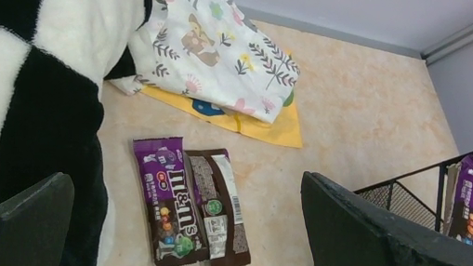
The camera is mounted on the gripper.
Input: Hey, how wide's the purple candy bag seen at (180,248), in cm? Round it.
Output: 5 centimetres
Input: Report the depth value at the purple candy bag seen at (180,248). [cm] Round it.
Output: 42 centimetres
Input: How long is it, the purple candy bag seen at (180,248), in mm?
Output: 136 millimetres
